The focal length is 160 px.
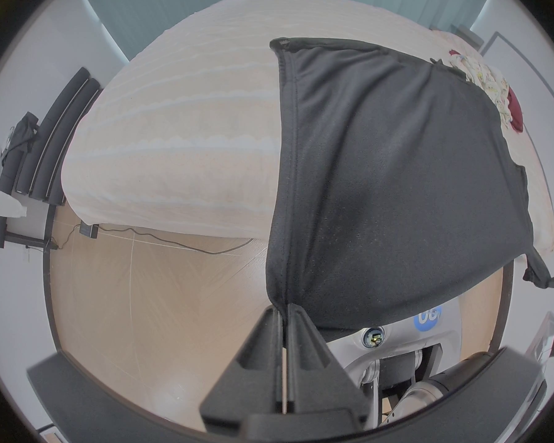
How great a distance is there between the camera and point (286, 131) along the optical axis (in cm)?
12.6

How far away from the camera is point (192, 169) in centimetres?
16.2

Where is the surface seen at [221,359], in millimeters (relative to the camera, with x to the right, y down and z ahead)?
(-231, 559, 507)

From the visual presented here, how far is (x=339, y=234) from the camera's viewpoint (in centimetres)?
12.4

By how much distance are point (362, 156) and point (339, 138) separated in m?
0.026

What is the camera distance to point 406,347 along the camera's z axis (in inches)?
9.17

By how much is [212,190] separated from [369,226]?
0.532ft

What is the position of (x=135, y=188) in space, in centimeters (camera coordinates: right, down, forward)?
(-19.9, -4.7, 18.1)

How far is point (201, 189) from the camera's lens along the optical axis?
17.4 centimetres

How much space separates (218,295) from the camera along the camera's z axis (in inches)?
22.04

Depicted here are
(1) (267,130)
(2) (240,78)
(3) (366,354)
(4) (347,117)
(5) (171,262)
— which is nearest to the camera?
(4) (347,117)

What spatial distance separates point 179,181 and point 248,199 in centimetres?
8.6

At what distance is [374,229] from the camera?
0.399 ft

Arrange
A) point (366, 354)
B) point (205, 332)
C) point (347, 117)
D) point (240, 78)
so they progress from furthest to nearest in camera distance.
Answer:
1. point (205, 332)
2. point (366, 354)
3. point (240, 78)
4. point (347, 117)

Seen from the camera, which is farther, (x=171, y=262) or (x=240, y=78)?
(x=171, y=262)

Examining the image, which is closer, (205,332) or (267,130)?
(267,130)

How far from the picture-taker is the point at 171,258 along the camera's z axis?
60.1cm

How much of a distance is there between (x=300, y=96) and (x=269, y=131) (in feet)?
0.154

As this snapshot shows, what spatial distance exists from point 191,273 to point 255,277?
26.5cm

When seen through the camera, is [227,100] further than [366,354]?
No

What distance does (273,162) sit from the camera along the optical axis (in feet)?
0.497

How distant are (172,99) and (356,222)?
0.958ft

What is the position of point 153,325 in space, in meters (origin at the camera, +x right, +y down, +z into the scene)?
(-0.565, 0.465, 0.543)
